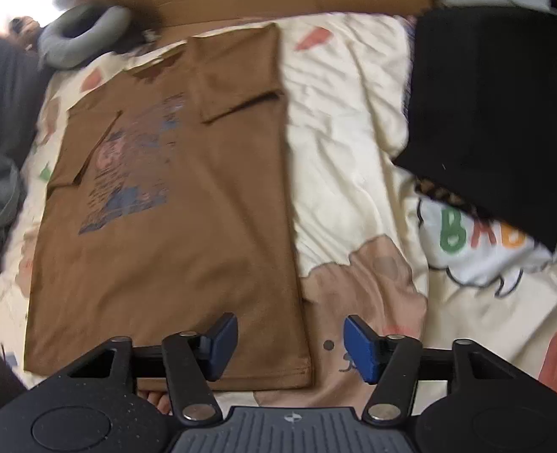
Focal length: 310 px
1. Check: the grey neck pillow at pixel [82, 34] nearer than 30 centimetres to camera? Yes or no?
No
2. Given the surface at [264, 302] and the surface at [69, 258], return the one farther from the camera.
The surface at [69, 258]
3. Taking depth into account, what's the distance between the black garment at pixel [505, 114] and the surface at [327, 16]?
39.8 centimetres
4. What's the distance to the black garment at pixel [505, 114] from the camera position?
25.3 centimetres
5. Camera distance of the surface at [398, 380]?
6.5 centimetres
6. Check whether the distance from the camera to the surface at [52, 122] is below 200 centimetres. Yes or no?
Yes
